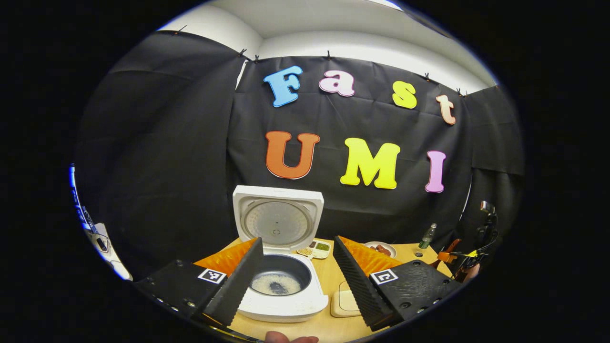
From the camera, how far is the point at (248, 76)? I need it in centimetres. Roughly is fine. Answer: 88
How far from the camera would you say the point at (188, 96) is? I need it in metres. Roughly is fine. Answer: 0.57
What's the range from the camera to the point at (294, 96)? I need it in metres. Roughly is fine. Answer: 0.89
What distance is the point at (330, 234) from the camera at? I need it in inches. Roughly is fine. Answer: 35
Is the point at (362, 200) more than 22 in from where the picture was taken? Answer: yes
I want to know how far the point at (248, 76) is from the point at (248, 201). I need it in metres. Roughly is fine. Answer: 1.08
